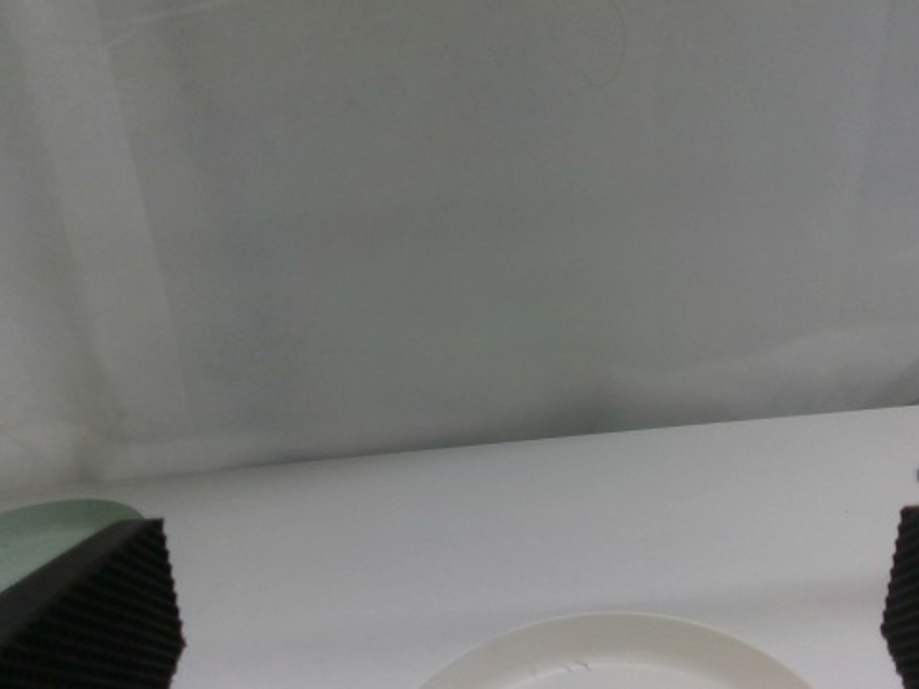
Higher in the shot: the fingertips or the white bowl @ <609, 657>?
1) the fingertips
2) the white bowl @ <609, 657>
1
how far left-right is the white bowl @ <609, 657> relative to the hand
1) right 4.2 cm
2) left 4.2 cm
1
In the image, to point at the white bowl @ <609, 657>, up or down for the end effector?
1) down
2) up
1
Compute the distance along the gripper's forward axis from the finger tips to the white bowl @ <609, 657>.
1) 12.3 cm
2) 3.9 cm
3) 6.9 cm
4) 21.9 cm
4
